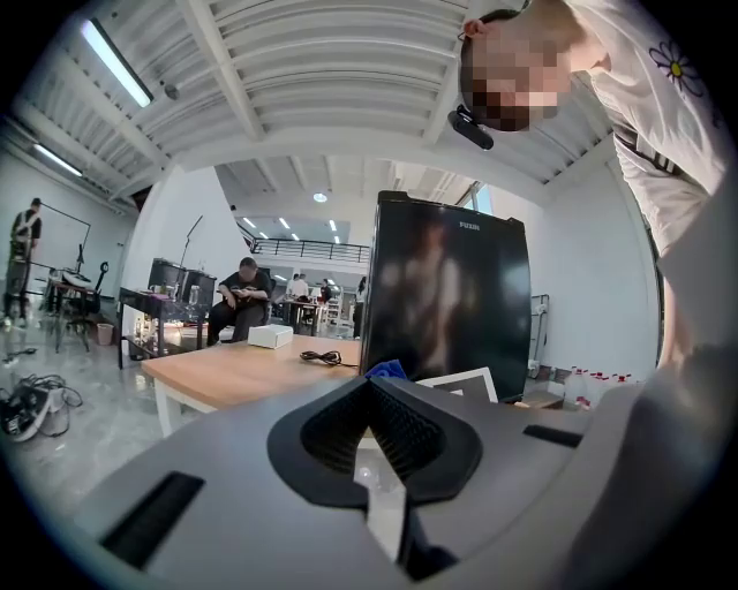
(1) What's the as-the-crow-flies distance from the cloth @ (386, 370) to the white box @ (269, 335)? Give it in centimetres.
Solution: Roughly 66 cm
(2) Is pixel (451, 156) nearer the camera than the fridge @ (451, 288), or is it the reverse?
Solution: The fridge @ (451, 288)
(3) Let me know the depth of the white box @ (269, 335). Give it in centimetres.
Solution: Roughly 72 cm
